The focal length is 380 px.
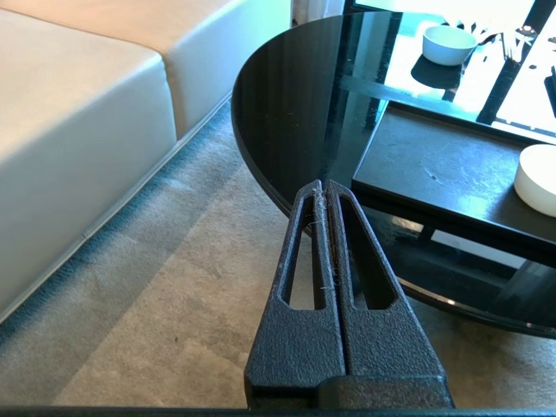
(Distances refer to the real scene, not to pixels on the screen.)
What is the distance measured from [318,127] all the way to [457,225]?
0.902ft

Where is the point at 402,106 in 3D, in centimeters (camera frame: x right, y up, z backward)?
(22.4, 18.2, -67.0)

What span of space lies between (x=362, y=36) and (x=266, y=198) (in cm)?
50.7

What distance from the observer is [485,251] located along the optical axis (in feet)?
1.51

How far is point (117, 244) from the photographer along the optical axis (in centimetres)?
100.8

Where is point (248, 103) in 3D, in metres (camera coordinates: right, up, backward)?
(-0.052, 0.186, -0.676)

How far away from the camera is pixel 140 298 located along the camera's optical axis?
890 mm

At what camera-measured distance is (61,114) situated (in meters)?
0.68

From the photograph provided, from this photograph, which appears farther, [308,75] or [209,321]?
[209,321]

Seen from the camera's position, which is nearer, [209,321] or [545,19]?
[209,321]

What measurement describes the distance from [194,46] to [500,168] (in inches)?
31.17

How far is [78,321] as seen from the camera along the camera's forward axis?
0.85 m

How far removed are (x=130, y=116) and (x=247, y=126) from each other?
361 millimetres

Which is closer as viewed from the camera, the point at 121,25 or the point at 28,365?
the point at 28,365

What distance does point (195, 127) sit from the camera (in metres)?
1.16

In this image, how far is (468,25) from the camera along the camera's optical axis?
0.99 meters

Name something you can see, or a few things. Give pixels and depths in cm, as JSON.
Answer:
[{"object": "tray", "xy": [442, 168], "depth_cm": 56.4}]

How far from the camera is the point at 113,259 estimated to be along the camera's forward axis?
3.183ft
